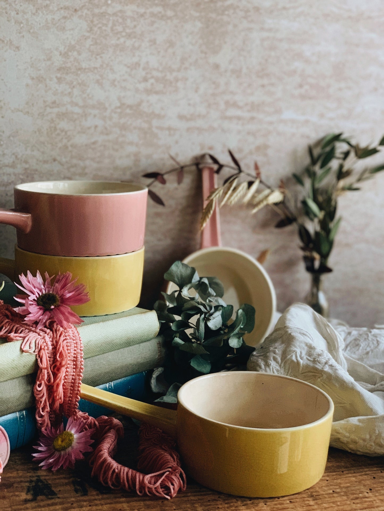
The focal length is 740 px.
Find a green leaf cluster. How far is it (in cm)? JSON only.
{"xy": [202, 325], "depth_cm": 75.3}
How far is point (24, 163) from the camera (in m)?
0.906
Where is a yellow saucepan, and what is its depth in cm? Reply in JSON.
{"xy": [242, 430], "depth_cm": 61.8}
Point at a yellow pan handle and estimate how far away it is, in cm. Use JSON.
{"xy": [132, 407], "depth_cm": 68.2}
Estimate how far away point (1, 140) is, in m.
0.889
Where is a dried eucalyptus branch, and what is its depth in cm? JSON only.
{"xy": [228, 186], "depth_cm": 99.9}
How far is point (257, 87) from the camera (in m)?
1.016
